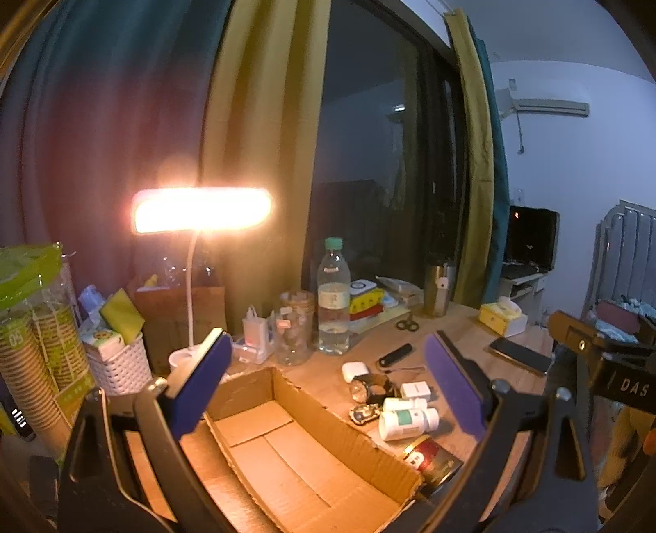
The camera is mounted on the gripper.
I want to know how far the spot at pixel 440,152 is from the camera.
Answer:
1.14 m
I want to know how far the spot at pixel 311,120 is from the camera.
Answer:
0.50 m
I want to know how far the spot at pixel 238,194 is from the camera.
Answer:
0.24 m
